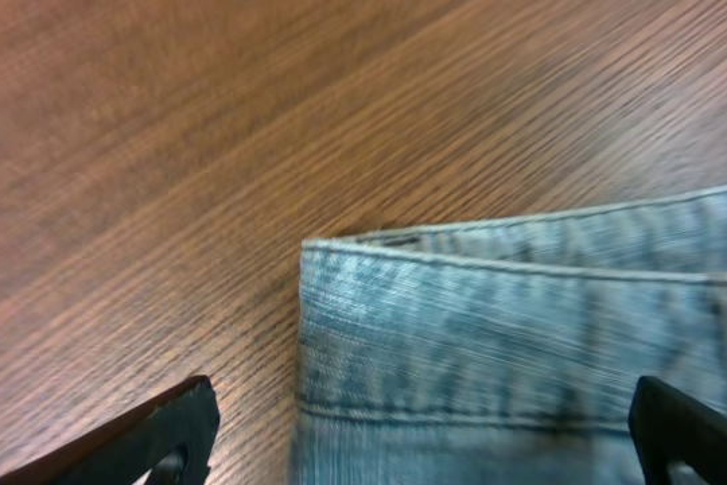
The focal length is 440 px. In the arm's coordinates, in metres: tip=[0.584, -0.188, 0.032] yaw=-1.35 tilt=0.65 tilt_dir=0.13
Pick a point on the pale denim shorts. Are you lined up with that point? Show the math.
Pale denim shorts: at (488, 325)
Going straight down, the gripper lands at: (415, 378)
Error right in the picture ≈ 0.022 m
Error up in the picture ≈ 0.017 m
Picture right, in the arm's axes = (cos(yaw), sin(yaw)) = (cos(-1.35), sin(-1.35)) = (0.219, -0.976)
Picture up, in the arm's axes = (-sin(yaw), cos(yaw)) = (0.976, 0.219)
Move = error right * picture right + error up * picture up = 0.022 * (0.219, -0.976) + 0.017 * (0.976, 0.219) = (0.021, -0.018) m
Goal = tip + move = (0.584, -0.188) + (0.021, -0.018) = (0.605, -0.206) m
Length of the move = sqrt(0.021^2 + (-0.018)^2) = 0.028 m
Lined up (within 0.02 m)? 0.028 >= 0.02, so no
